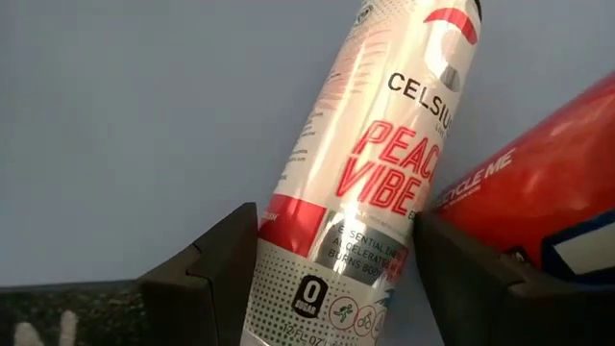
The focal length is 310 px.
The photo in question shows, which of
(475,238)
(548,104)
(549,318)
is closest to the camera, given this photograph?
(549,318)

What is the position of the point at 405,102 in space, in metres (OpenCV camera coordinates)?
(0.030, -0.023, 0.098)

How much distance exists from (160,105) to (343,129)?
0.330 feet

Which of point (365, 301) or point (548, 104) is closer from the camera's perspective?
point (365, 301)

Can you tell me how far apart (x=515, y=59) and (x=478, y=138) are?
46mm

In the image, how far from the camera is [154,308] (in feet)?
0.137

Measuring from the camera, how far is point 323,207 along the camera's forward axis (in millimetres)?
95

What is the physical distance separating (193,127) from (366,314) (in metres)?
0.112

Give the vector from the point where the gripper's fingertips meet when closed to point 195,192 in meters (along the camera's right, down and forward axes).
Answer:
(-0.064, -0.010, 0.035)

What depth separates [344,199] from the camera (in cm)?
9.5

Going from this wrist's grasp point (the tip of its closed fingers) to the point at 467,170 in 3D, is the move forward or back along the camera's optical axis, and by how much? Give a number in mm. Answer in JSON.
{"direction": "forward", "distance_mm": 30}

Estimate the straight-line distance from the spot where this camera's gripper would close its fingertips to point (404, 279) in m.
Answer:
0.047

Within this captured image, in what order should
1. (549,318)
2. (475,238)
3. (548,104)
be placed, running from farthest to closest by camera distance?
(548,104), (475,238), (549,318)

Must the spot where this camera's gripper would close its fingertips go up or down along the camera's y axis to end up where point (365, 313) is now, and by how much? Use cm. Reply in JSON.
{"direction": "down", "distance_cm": 2.3}

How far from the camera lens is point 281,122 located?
14.8 centimetres

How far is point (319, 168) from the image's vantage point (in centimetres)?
9.8

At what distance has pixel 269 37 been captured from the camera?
156 millimetres

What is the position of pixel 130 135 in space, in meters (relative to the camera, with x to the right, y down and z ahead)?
(-0.087, -0.019, 0.150)

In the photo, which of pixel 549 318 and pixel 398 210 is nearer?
pixel 549 318

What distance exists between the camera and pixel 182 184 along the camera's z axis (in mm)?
145

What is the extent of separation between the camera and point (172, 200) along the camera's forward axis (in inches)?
5.66

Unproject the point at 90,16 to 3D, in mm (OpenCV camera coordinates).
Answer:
(-116, -84, 163)

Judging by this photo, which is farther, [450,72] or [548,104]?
[548,104]

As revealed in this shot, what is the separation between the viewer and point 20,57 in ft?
0.523

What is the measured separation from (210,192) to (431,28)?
110 millimetres

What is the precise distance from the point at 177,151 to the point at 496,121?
150 mm

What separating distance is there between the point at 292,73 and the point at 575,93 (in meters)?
0.132
